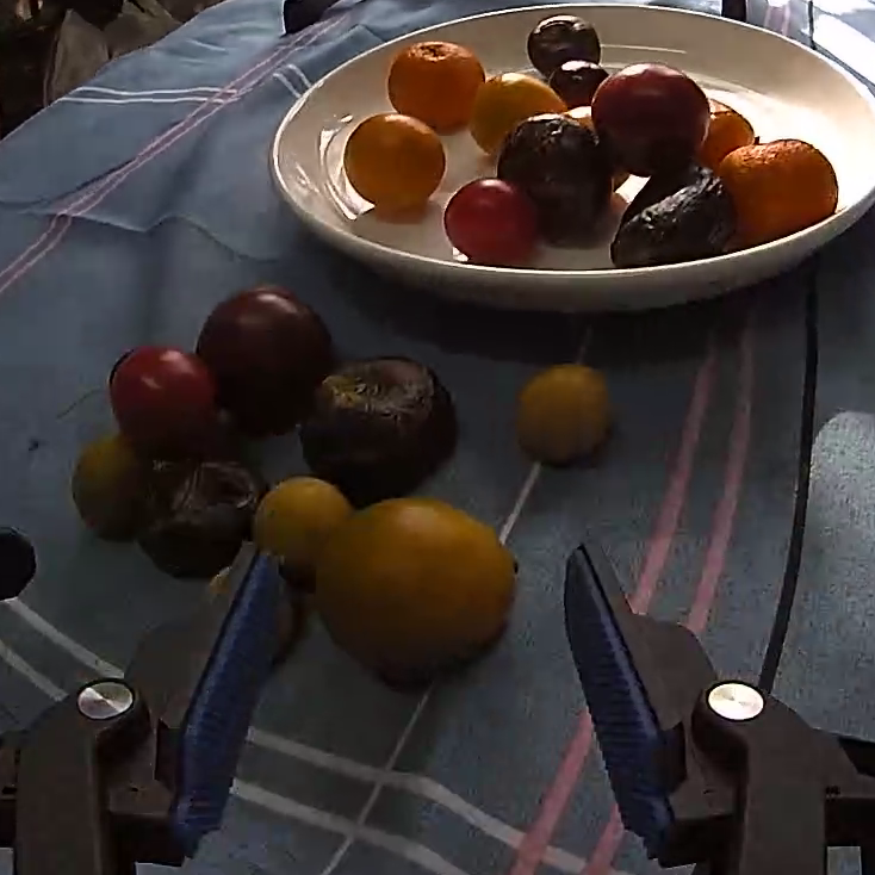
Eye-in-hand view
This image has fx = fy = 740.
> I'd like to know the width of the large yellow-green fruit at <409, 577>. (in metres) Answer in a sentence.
To grasp the large yellow-green fruit at <409, 577>, the gripper must open about 0.041 m.
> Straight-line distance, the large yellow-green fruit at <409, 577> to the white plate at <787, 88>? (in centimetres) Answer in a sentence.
A string stretched from the large yellow-green fruit at <409, 577> to the white plate at <787, 88> would measure 29.0 cm.
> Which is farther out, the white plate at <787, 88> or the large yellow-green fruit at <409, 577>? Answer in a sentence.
For the white plate at <787, 88> versus the large yellow-green fruit at <409, 577>, the deeper object is the white plate.
